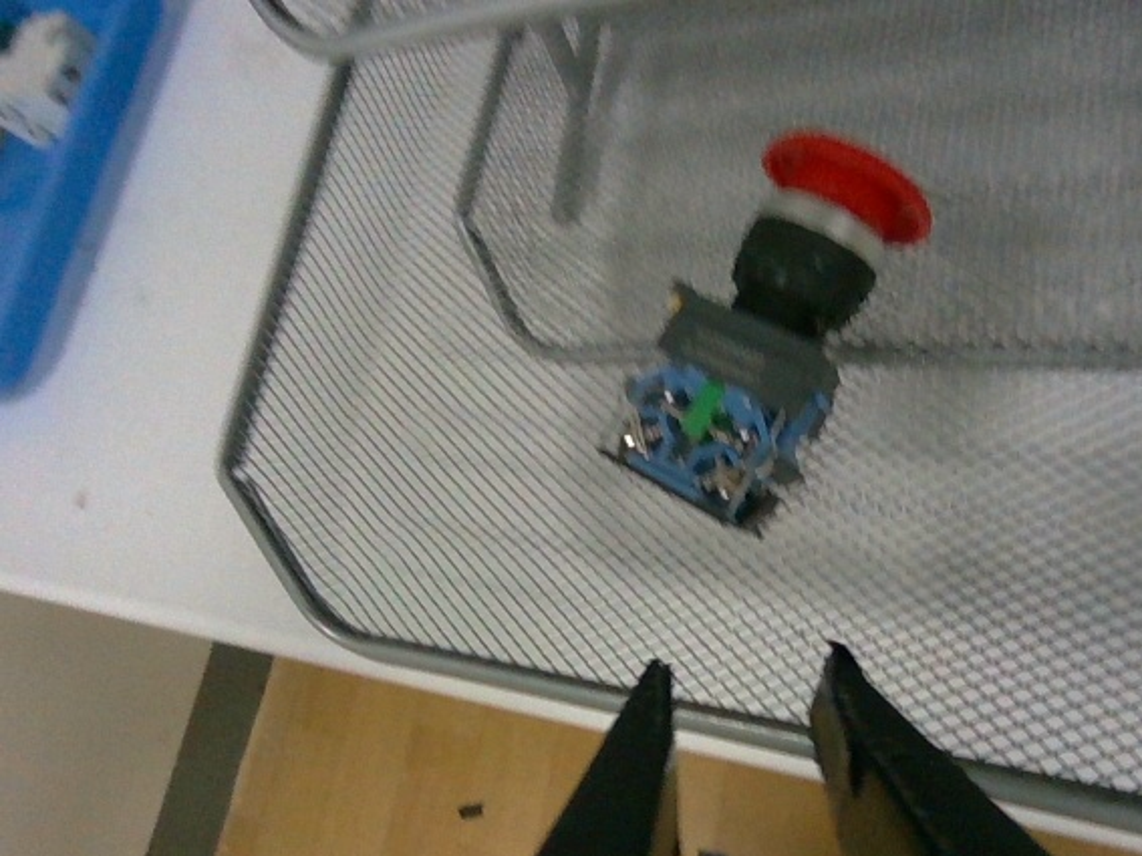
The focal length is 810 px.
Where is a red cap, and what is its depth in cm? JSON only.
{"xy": [812, 162], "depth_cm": 16.1}
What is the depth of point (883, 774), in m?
0.076
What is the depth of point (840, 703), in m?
0.088
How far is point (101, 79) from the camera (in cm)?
46.0
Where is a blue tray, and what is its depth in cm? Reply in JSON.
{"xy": [47, 186], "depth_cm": 44.7}
